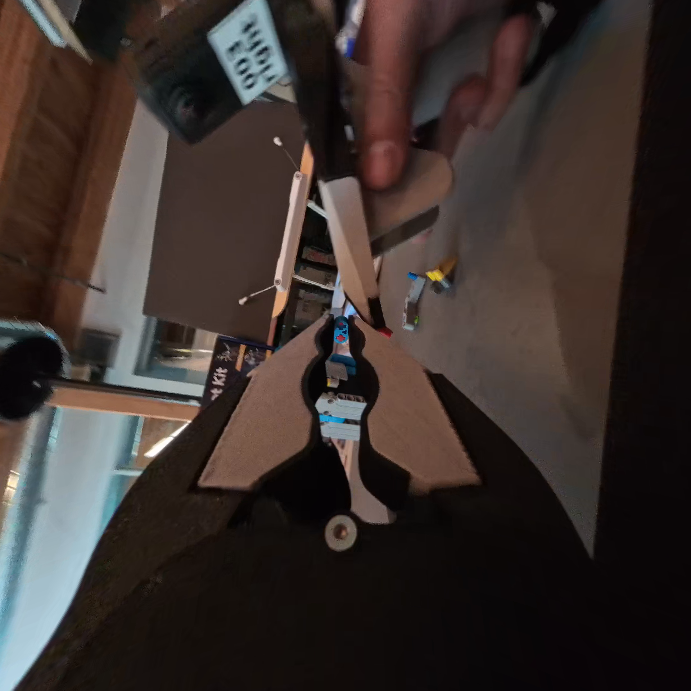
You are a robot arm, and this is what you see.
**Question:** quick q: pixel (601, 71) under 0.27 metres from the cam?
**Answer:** Yes.

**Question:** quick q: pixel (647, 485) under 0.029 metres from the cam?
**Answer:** No.

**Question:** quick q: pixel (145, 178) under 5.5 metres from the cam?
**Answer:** Yes.

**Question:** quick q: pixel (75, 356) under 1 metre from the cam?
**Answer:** No.

